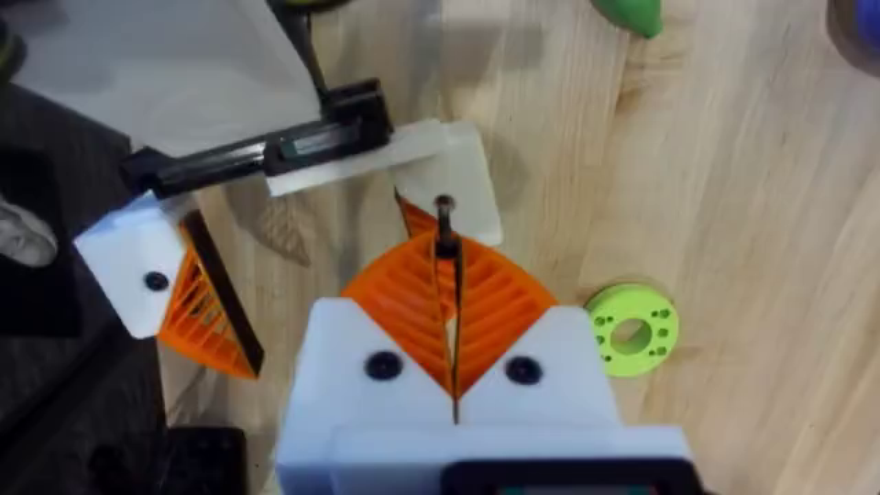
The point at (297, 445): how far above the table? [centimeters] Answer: It's 31.0 cm up.
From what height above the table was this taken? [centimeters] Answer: The camera is at 38.5 cm.
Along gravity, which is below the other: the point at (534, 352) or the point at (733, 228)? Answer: The point at (733, 228) is lower.
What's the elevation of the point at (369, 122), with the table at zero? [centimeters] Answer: It's 19.2 cm up.
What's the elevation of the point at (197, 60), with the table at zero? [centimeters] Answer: Its height is 24.6 cm.
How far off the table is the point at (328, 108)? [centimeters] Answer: Its height is 19.1 cm.
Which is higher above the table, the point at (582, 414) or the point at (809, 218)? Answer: It's the point at (582, 414).
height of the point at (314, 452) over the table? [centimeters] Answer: Its height is 31.1 cm.
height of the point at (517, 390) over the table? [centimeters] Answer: Its height is 29.7 cm.
